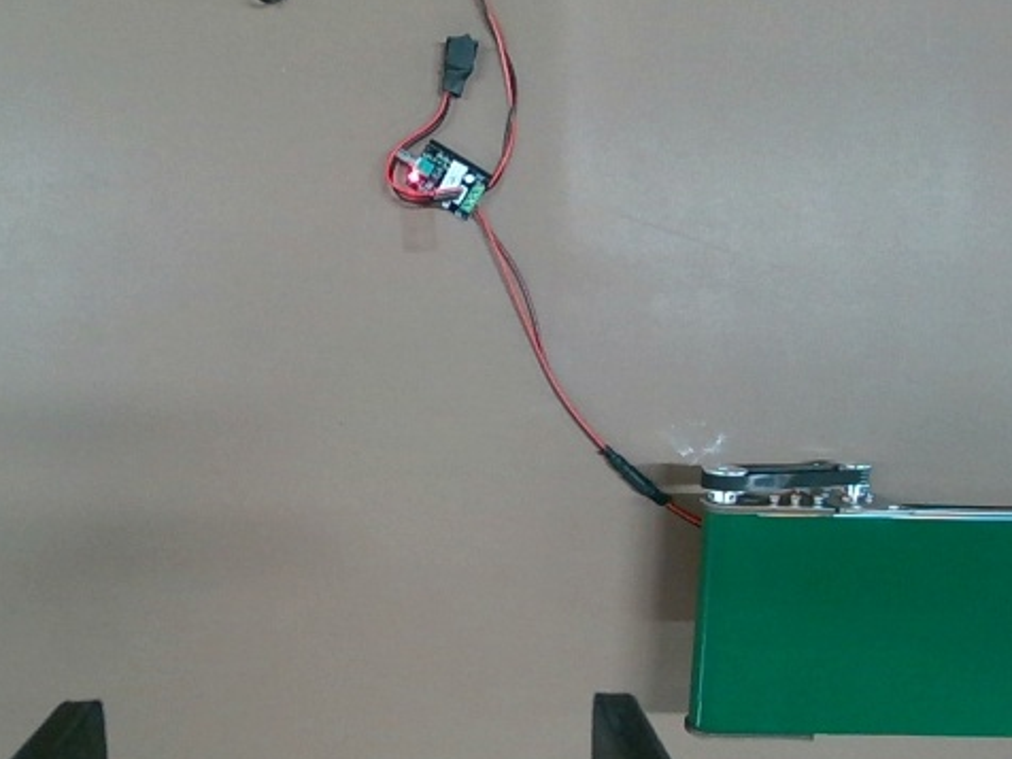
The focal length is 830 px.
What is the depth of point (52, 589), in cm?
60.1
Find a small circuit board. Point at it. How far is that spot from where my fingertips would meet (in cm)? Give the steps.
Where the fingertips would meet: pixel (354, 716), depth ≈ 16.4 cm
Small circuit board: pixel (439, 171), depth ≈ 55.1 cm
Forward = object depth - fingertip depth = 55.1 - 16.4 = 38.7 cm
Right of the fingertips ≈ 3.2 cm
Down from the fingertips ≈ -21.9 cm
Straight-line distance = √(forward² + right² + down²) = √(38.7² + 3.2² + (-21.9)²) = 44.6 cm
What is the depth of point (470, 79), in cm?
55.4
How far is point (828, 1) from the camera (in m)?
0.546
